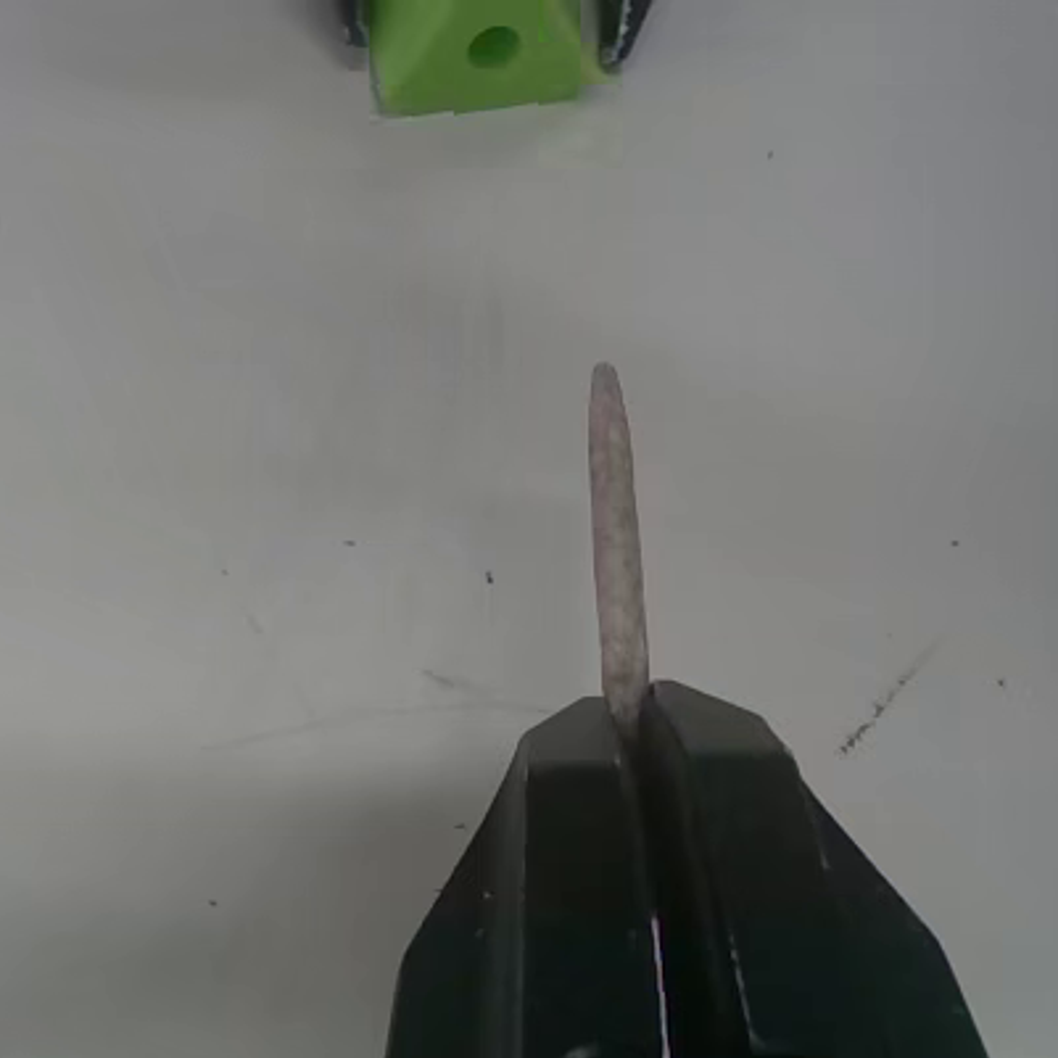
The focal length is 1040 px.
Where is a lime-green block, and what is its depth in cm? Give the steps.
Pixel: (441, 54)
Opposite edges: (370, 58), (584, 58)
Size in the image = 584 − 370 = 214 px
Physical size ≈ 3.0 cm
Distance = focal length × physical size / size in the image = 1040 × 3.0 / 214 = 14.6 cm
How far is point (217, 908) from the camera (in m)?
0.117
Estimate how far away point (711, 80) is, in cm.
15.9
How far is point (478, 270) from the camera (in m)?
0.144
